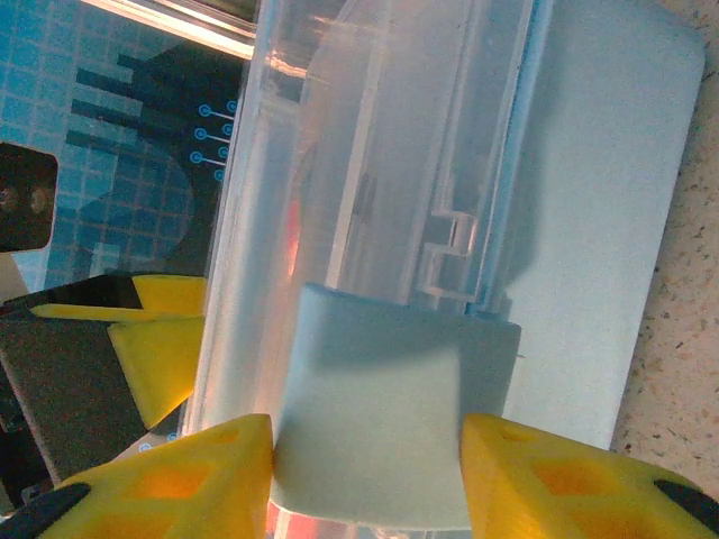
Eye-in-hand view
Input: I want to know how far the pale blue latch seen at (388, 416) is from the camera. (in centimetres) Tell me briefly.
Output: About 8.7 centimetres.
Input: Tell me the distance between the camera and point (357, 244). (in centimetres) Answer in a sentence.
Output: The camera is 10.2 centimetres from point (357, 244).
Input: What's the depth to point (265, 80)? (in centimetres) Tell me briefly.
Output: Roughly 10.3 centimetres.
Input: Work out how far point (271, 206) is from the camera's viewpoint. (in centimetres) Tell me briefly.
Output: Close to 10.4 centimetres.
